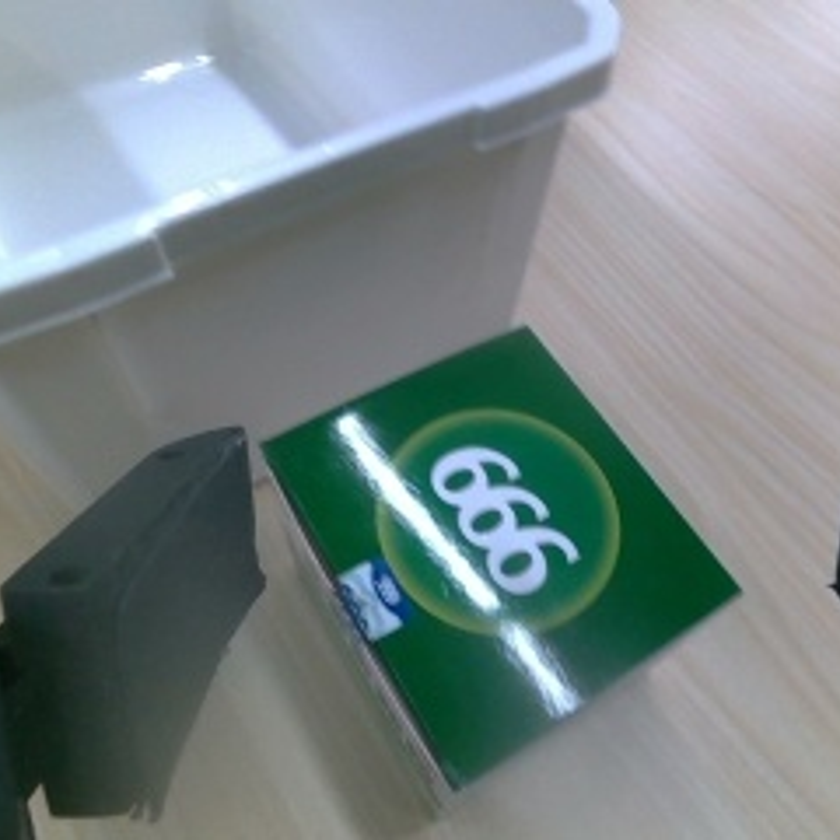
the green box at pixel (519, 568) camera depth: 160 mm
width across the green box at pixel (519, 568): 74 mm
